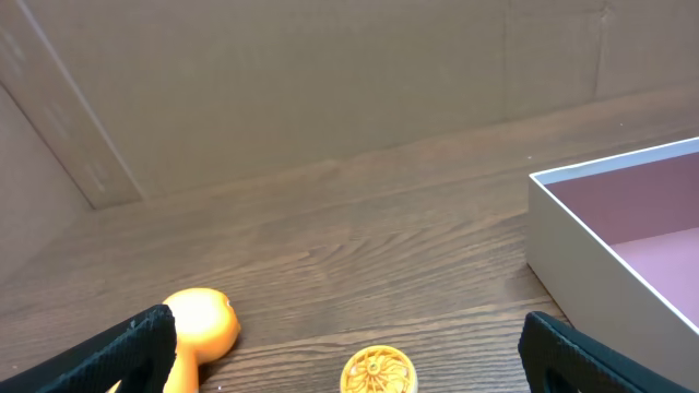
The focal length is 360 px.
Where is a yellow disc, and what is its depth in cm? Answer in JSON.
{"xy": [379, 370], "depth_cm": 23.6}
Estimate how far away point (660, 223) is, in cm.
29.8
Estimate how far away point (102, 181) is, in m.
0.64
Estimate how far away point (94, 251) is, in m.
0.52
